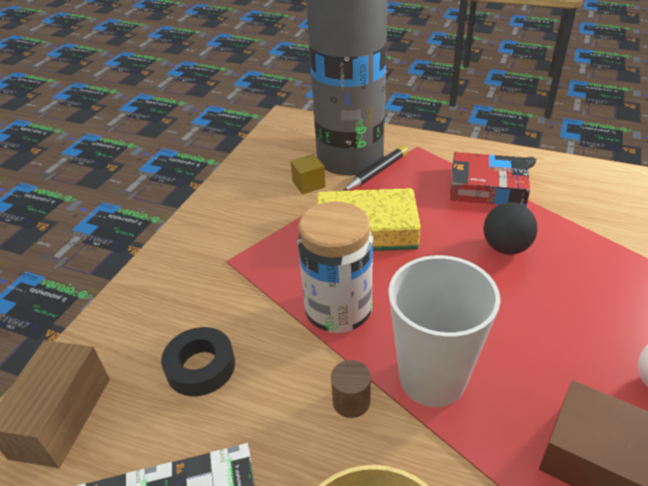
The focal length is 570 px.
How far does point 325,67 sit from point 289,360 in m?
0.32

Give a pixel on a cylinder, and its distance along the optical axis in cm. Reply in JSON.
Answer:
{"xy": [351, 389], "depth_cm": 44.6}

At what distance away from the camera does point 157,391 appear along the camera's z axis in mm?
497

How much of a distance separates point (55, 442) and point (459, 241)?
417 mm

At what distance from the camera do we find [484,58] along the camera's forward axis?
2.69m

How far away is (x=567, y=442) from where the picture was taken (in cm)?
39.5

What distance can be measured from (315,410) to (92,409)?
186 mm

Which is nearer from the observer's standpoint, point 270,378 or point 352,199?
point 270,378

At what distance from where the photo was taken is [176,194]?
199.0 cm

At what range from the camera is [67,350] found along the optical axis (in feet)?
1.56

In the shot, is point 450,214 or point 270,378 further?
point 450,214

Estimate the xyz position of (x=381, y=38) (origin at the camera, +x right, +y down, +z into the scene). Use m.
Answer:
(0.063, -0.223, 0.623)

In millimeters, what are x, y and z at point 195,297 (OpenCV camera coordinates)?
(-128, 54, 577)

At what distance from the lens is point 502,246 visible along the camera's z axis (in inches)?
22.43

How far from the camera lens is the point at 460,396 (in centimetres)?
47.0

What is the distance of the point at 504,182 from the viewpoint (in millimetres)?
647

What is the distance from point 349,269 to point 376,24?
289 millimetres

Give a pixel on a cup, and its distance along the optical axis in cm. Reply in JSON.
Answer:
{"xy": [443, 309], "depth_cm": 47.3}

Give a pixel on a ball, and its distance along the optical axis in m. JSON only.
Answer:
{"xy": [510, 229], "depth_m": 0.559}

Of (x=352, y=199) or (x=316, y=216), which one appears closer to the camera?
(x=316, y=216)
